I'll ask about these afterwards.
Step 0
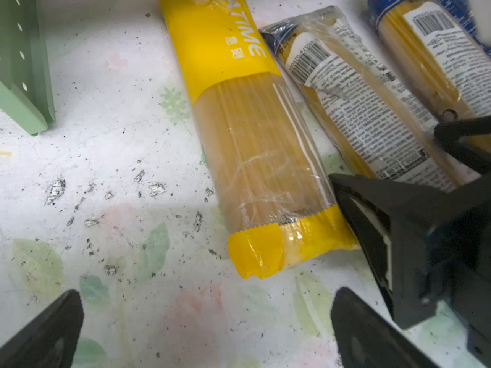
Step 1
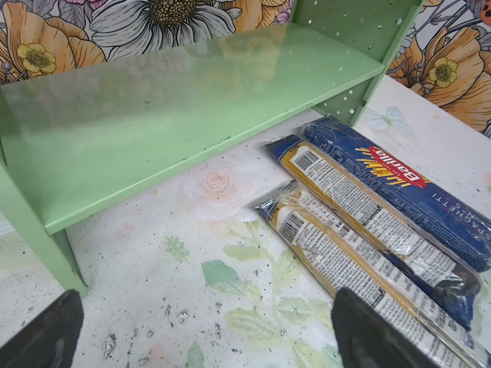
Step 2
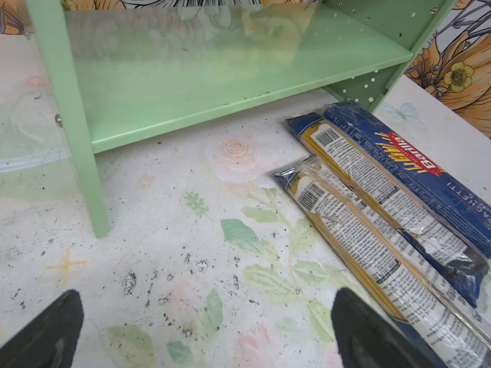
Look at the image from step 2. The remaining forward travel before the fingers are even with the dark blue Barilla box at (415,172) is 10 inches.
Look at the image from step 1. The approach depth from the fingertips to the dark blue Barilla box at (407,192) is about 9 inches.
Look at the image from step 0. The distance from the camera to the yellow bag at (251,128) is 7 inches.
